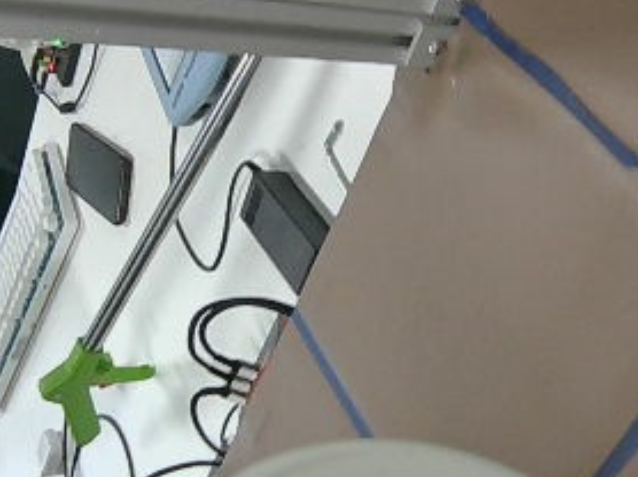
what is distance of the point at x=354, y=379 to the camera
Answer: Approximately 0.654 m.
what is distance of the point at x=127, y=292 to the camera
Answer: Approximately 0.928 m.
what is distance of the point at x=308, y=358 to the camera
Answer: Approximately 0.695 m.
